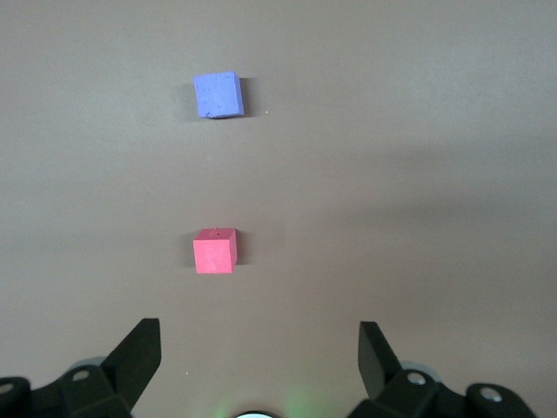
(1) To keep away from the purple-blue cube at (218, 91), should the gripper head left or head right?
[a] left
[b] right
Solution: b
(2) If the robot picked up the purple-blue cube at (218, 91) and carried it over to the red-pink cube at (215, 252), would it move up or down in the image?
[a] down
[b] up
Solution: a
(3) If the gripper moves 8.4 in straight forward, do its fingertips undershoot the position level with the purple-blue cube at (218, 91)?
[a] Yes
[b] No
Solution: a
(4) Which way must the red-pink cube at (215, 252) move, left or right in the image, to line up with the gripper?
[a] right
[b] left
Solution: a
